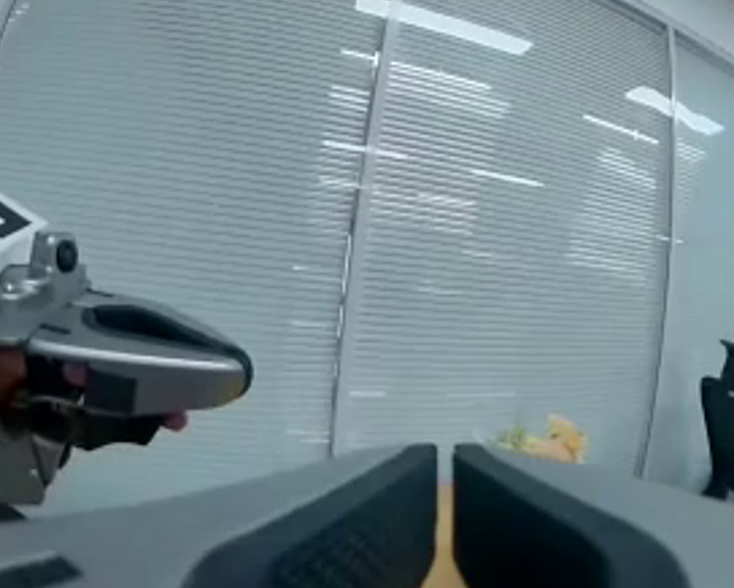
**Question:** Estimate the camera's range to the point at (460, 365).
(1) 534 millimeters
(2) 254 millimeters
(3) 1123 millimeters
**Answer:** 3

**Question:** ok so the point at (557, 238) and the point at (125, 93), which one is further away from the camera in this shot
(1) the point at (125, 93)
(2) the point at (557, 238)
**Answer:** 2

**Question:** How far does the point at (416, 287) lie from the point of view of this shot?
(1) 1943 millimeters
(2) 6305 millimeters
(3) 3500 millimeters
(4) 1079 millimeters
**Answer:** 4

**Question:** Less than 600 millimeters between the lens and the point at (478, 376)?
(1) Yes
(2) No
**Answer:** 2

